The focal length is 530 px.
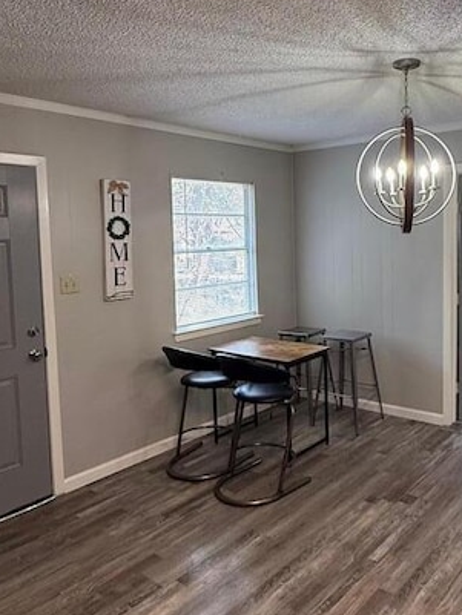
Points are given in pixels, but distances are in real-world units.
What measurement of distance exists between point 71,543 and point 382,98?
3132 millimetres

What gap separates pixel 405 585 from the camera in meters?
2.43

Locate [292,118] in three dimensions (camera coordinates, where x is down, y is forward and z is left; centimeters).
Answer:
(-141, 380, -47)

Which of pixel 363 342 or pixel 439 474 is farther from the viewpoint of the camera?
pixel 363 342

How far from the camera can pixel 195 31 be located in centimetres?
216

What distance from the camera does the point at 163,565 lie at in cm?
283

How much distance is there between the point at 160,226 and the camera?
413cm

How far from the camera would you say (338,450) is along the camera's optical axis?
3.98m

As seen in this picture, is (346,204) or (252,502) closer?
(252,502)

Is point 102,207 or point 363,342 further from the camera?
point 363,342

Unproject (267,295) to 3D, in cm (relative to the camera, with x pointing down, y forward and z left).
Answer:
(-14, 505, -39)

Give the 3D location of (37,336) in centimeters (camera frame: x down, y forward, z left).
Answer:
(15, 354, 113)

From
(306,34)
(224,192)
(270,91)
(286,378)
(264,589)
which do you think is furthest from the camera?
(224,192)

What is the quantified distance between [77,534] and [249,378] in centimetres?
126

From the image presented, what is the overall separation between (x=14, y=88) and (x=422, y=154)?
298 centimetres

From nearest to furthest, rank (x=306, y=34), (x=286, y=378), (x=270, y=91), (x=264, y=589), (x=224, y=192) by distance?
1. (x=306, y=34)
2. (x=264, y=589)
3. (x=270, y=91)
4. (x=286, y=378)
5. (x=224, y=192)

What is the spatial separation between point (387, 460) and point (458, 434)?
0.80m

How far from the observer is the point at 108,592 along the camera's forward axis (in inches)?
105

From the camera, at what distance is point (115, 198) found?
12.5ft

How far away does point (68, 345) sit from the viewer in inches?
145

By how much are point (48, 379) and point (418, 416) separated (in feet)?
9.54

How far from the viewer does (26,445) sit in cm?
355

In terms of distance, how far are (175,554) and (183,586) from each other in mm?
274
